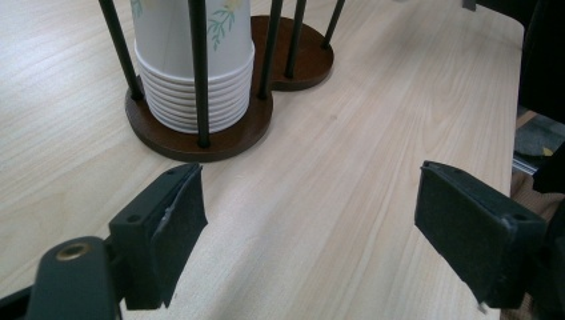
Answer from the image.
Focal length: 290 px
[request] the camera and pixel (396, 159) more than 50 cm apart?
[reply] no
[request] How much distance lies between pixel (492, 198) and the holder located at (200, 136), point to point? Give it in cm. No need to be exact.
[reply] 15 cm
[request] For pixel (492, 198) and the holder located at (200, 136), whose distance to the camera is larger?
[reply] the holder located at (200, 136)
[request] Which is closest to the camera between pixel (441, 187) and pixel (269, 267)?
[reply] pixel (441, 187)
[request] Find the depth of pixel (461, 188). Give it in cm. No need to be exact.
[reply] 8 cm
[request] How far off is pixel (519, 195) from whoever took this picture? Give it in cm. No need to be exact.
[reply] 31 cm
